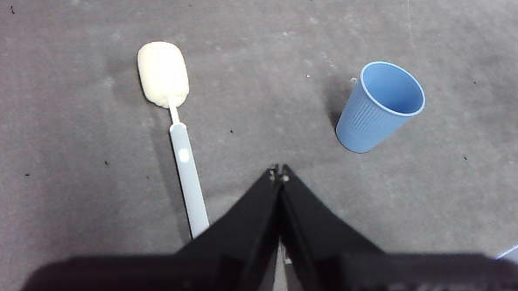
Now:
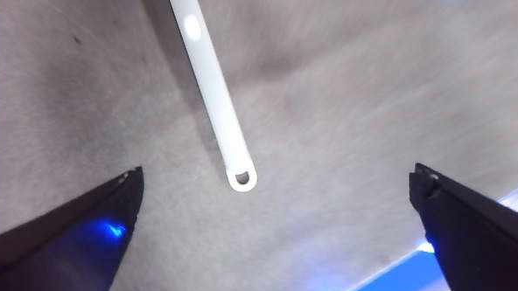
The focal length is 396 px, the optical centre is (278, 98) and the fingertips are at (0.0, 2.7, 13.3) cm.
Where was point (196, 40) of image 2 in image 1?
[185, 162]
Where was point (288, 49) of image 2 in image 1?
[246, 177]
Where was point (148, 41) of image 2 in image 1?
[152, 166]
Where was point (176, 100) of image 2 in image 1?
[165, 204]
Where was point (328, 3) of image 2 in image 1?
[275, 151]
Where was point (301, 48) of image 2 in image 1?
[255, 177]
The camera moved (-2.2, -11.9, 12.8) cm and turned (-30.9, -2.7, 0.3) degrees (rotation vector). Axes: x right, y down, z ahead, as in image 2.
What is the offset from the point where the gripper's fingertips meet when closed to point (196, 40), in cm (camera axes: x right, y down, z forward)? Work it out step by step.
Same point in image 1: (185, 162)
Lens distortion: small
With the camera's turn undone = (185, 162) rotated by (30.9, 2.7, -0.3) degrees = (200, -59)
Shift in y = -59 - 40 = -99 px
Pixels from centre = -59 - 98 = -157 px
Depth = (focal length * move down - pixels from centre * move ahead) / shift = (396 * (-11.9) - (-157) * 12.8) / (-99) = (-4712.4 - (-2009.6)) / (-99) = -2702.8 / (-99) = 27.3 cm
Right of the camera = (x - centre x) * depth / focal length = (196 - 278) * 27.3 / 396 = -5.7 cm
Down from the camera = (y - centre y) * depth / focal length = (40 - 98) * 27.3 / 396 = -4.0 cm
Offset = (right, down, depth) - fingertips = (-5.7, -4.0, 27.3) - (0.0, 2.7, 13.3) = (-5.7, -6.7, 14.0) cm
Between the fingers? no
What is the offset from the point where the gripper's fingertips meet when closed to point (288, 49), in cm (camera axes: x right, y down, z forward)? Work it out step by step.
Same point in image 1: (246, 177)
Lens distortion: small
With the camera's turn undone = (246, 177) rotated by (30.9, 2.7, -0.3) degrees = (264, -43)
Shift in y = -43 - 49 = -92 px
Pixels from centre = -43 - 98 = -141 px
Depth = (focal length * move down - pixels from centre * move ahead) / shift = (396 * (-11.9) - (-141) * 12.8) / (-92) = (-4712.4 - (-1804.8)) / (-92) = -2907.6 / (-92) = 31.6 cm
Right of the camera = (x - centre x) * depth / focal length = (288 - 278) * 31.6 / 396 = 0.8 cm
Down from the camera = (y - centre y) * depth / focal length = (49 - 98) * 31.6 / 396 = -3.9 cm
Offset = (right, down, depth) - fingertips = (0.8, -3.9, 31.6) - (0.0, 2.7, 13.3) = (0.8, -6.6, 18.3) cm
Between the fingers? no
